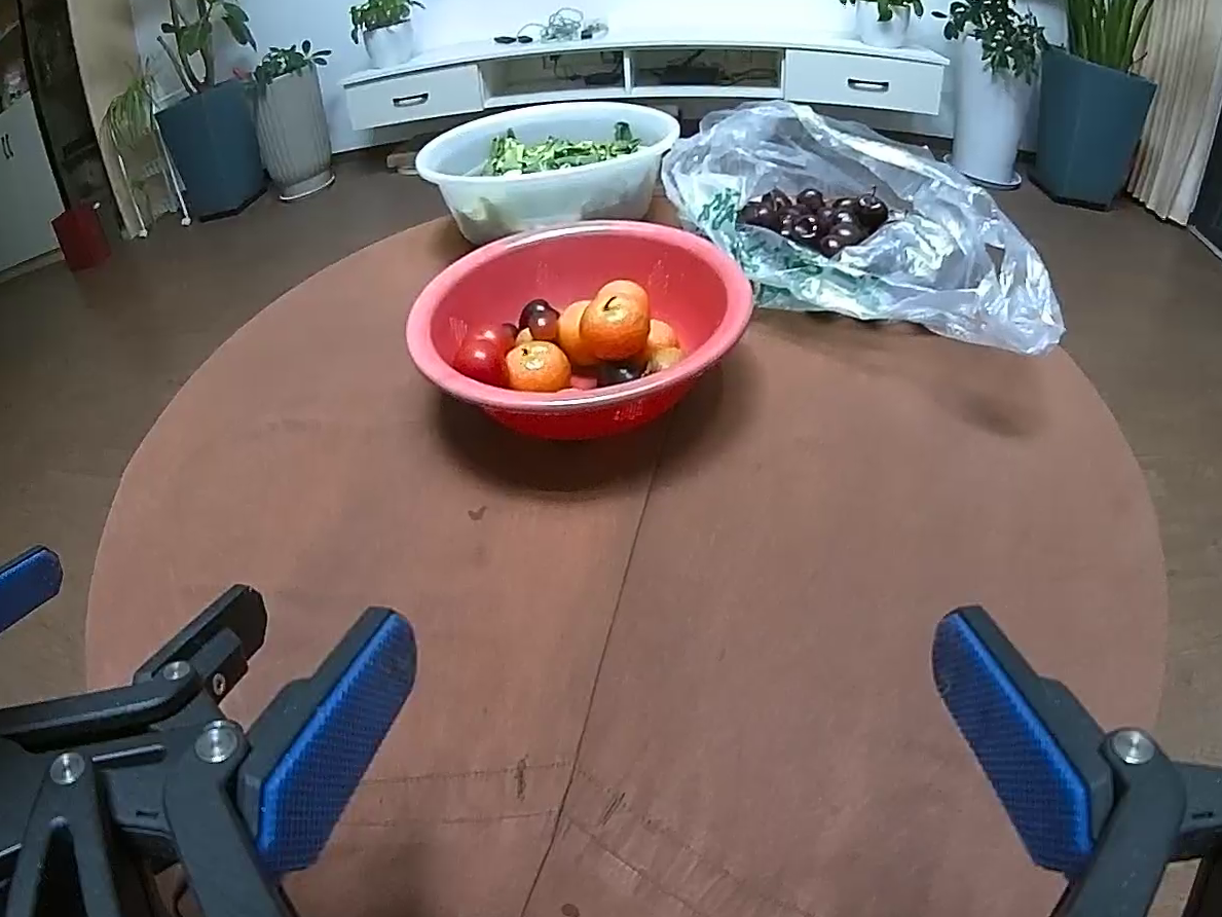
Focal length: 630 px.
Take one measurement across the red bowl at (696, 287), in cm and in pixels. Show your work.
Actual size ≈ 18.1 cm
Edge pixels: (414, 362), (751, 300)
Apparent size = sqrt((751 - 414)^2 + (362 - 300)^2) = 343 px
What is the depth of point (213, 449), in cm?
33.9
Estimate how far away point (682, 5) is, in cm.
183.8
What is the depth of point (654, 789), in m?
0.203
